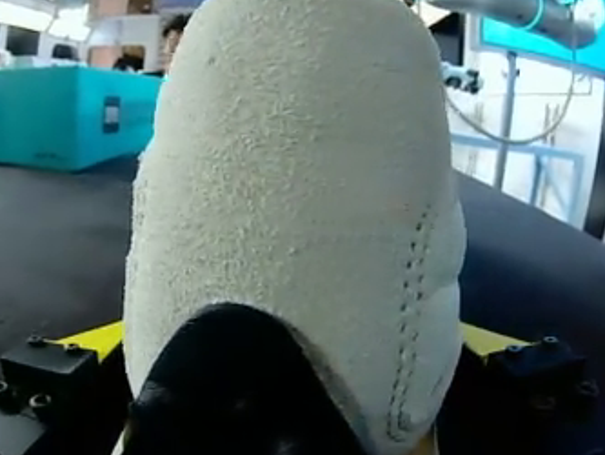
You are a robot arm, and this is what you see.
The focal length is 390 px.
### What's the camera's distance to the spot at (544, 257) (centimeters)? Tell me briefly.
30.1cm, roughly.

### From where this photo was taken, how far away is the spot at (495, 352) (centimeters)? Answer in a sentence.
Its depth is about 7.8cm.

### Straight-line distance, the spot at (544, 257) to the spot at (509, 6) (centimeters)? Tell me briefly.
Roughly 46.1cm in a straight line.

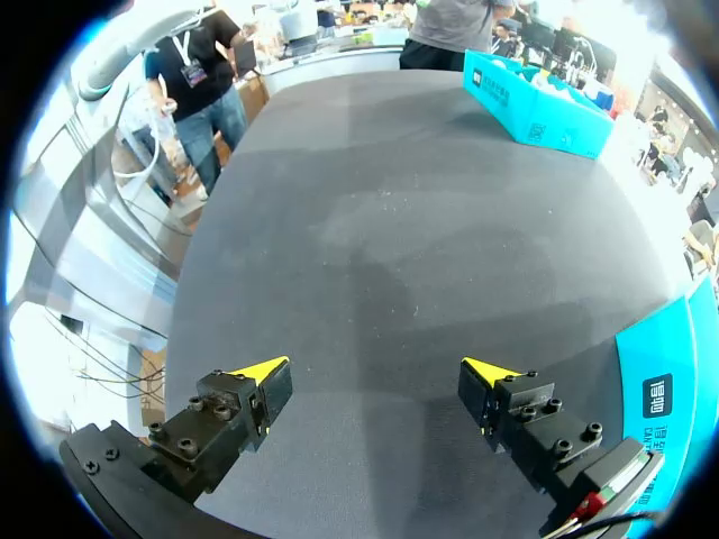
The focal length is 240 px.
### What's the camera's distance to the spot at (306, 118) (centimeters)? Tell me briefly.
47.1cm, roughly.

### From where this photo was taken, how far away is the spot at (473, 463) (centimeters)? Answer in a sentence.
Its depth is about 16.5cm.

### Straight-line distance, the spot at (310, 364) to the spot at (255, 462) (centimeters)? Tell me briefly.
Roughly 14.2cm in a straight line.

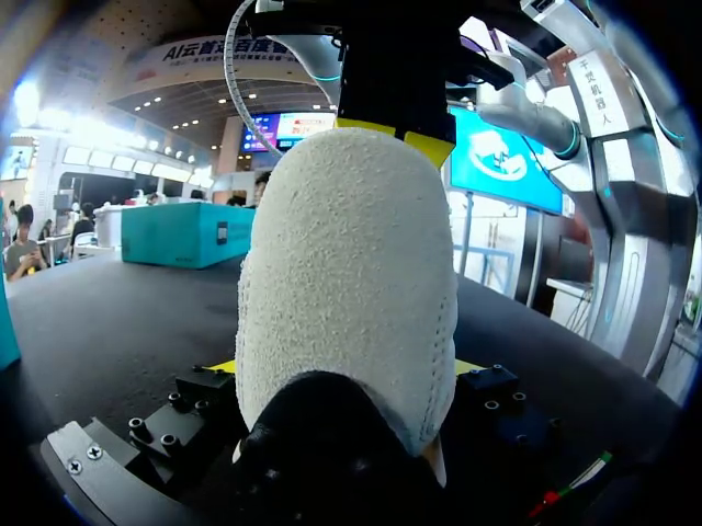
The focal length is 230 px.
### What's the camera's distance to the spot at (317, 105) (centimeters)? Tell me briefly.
543.3cm, roughly.

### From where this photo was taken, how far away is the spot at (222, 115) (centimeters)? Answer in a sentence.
Its depth is about 524.4cm.

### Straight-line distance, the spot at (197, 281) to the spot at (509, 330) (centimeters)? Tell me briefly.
Roughly 47.9cm in a straight line.

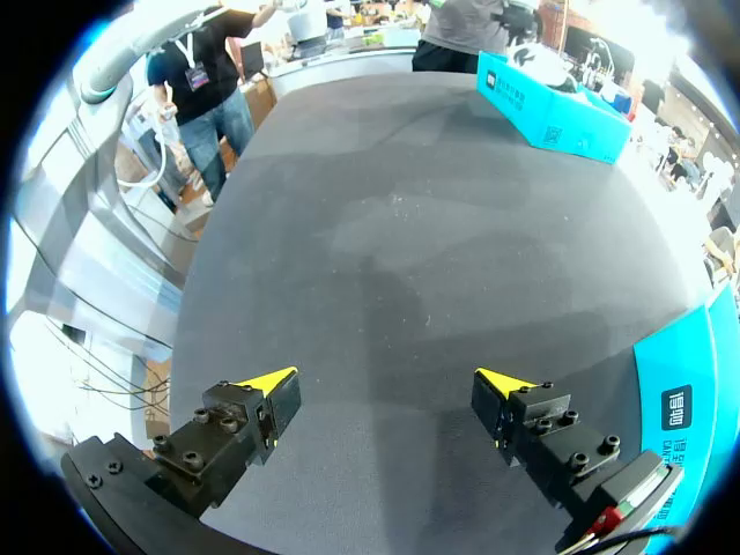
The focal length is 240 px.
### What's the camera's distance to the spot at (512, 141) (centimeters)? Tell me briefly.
38.5cm, roughly.

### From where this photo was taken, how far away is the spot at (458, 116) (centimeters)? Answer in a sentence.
Its depth is about 43.7cm.

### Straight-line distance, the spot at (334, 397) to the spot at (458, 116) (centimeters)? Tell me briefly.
Roughly 57.8cm in a straight line.

